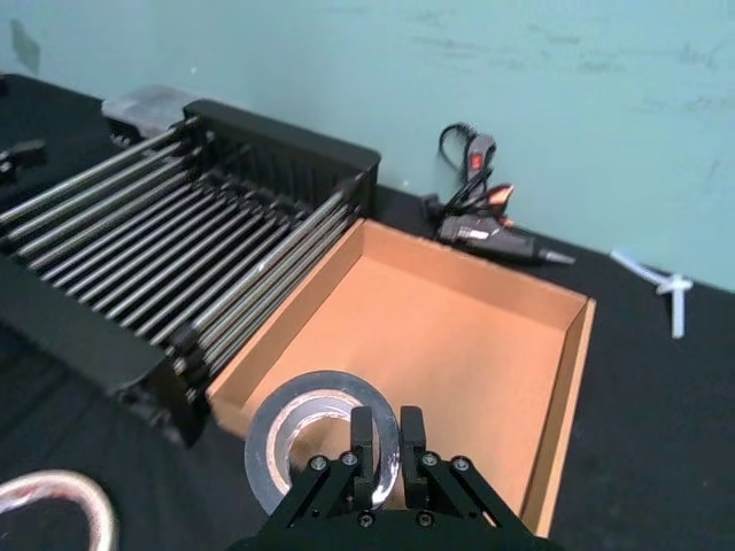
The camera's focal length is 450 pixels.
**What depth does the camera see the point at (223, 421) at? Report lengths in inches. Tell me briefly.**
The point at (223, 421) sits about 11.4 inches away.

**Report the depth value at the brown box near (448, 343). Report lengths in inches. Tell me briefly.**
The brown box near (448, 343) sits about 13.9 inches away.

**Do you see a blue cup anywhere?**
No.

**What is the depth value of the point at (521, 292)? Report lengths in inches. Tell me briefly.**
About 14.2 inches.

